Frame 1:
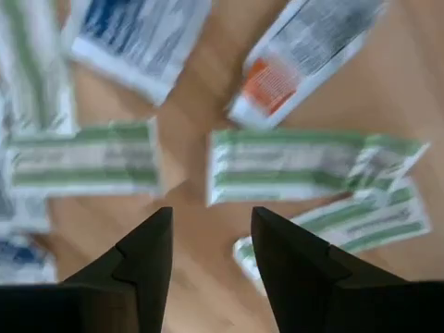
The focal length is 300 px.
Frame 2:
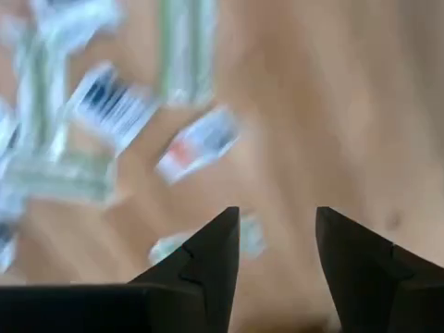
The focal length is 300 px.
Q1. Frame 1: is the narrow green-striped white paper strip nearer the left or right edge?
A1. left

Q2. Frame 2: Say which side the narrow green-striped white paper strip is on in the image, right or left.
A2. left

